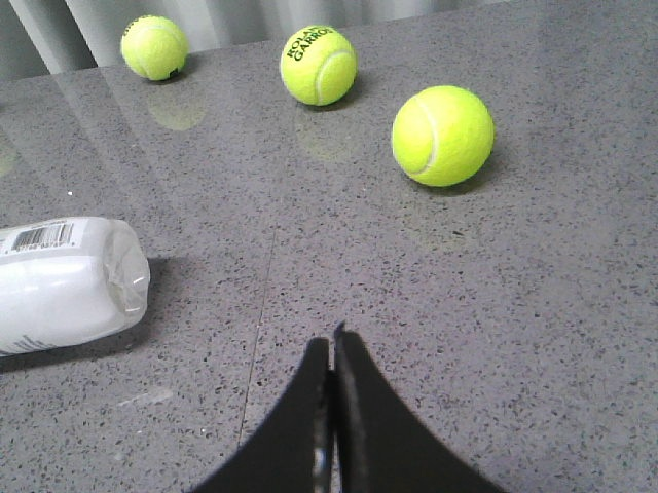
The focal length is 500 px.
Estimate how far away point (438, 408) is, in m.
0.244
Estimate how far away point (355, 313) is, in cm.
29.2
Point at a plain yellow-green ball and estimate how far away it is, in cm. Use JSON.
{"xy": [444, 130], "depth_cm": 31.8}
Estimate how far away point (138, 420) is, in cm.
26.7
